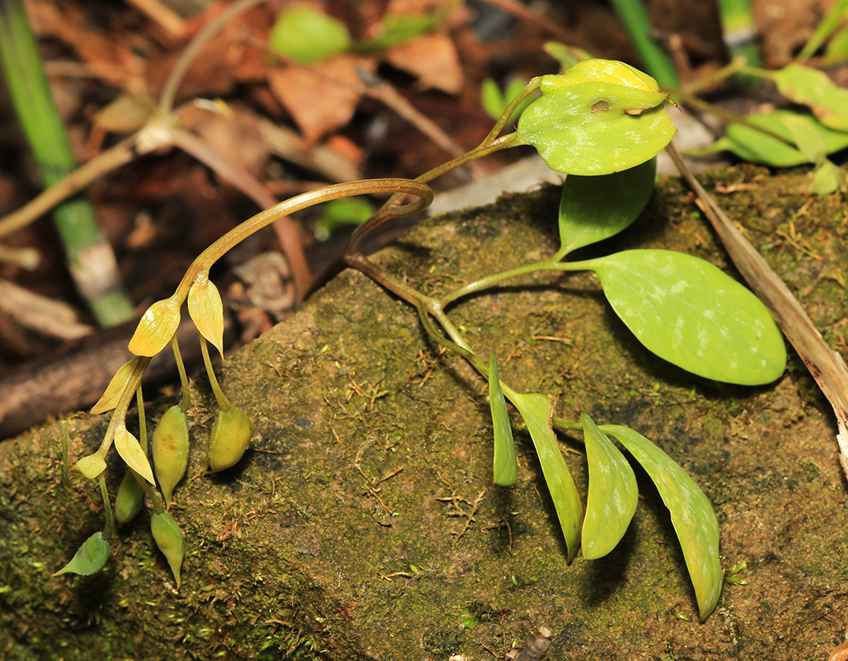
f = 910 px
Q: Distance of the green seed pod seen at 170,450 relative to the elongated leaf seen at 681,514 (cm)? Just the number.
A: 5
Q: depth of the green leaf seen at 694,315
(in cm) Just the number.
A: 9
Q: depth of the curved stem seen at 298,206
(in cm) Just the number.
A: 8
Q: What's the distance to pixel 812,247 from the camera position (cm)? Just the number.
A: 10
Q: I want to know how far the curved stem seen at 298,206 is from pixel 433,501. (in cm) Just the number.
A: 3
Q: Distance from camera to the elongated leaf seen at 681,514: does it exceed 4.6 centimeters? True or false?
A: true
